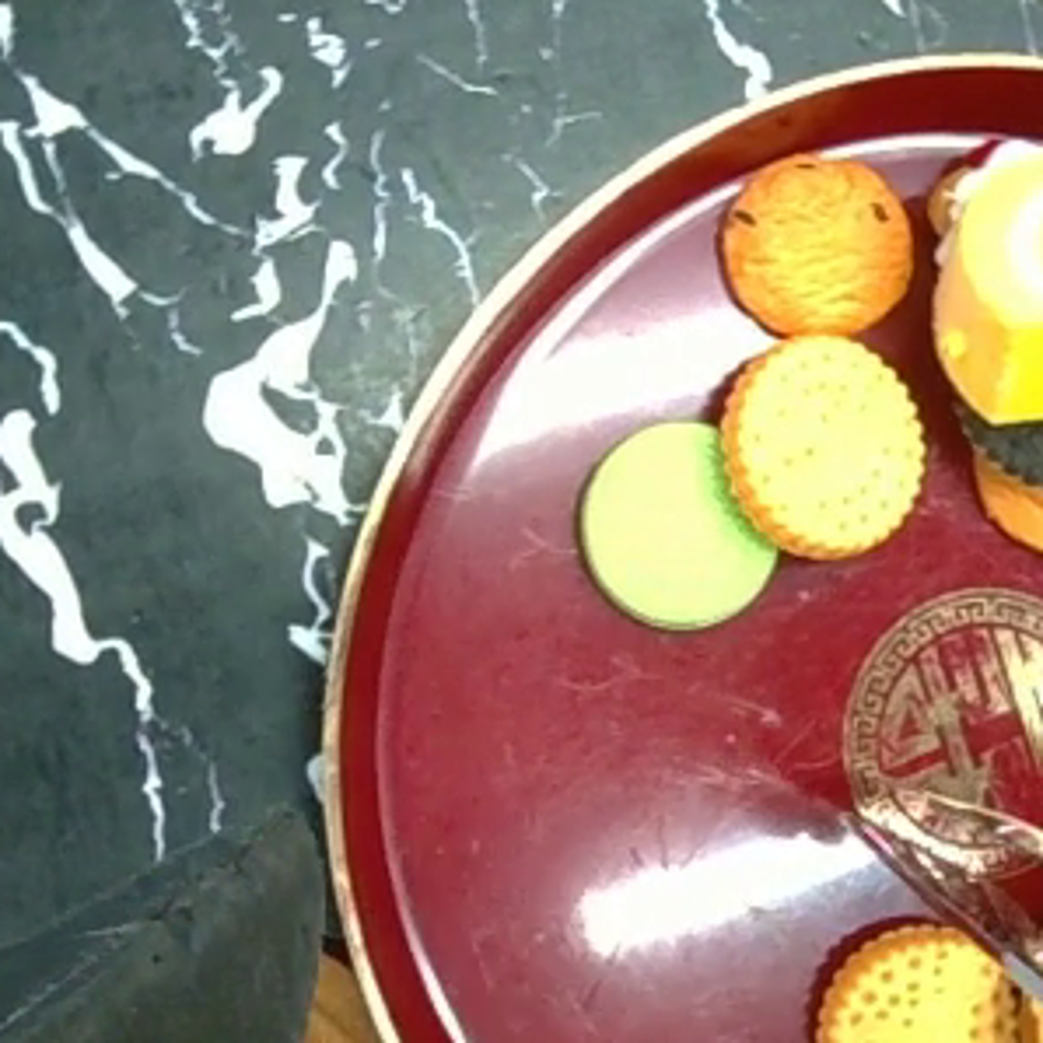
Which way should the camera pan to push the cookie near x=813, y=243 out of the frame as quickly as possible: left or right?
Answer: left
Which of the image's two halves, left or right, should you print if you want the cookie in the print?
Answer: right
